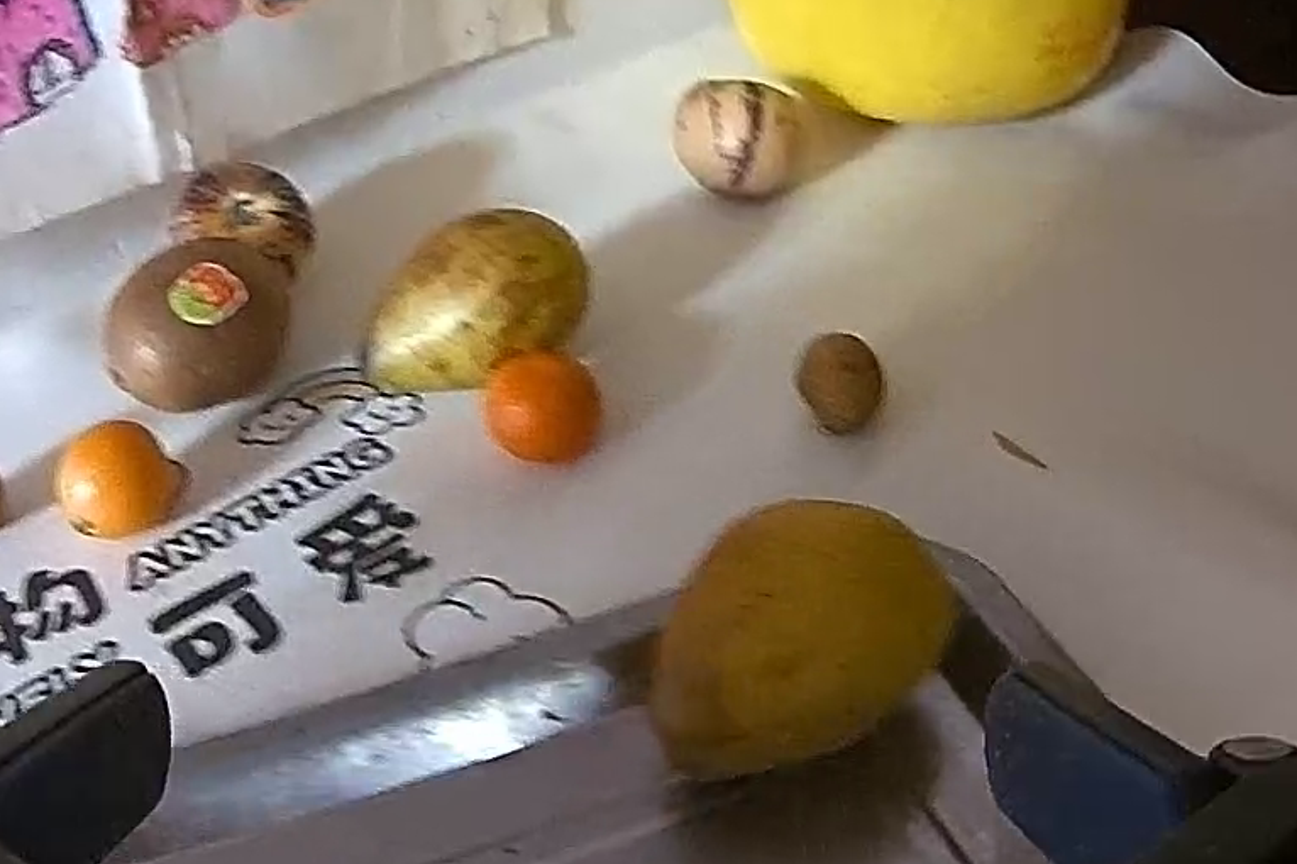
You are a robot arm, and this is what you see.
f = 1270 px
### Should a centred tool travel towards or away from the right side of the frame to grab the bowl @ (933, 31)?
[a] towards
[b] away from
a

### To set a cup down right next to the bowl @ (933, 31), which side of the image should it go on, left or right?
[a] right
[b] left
a

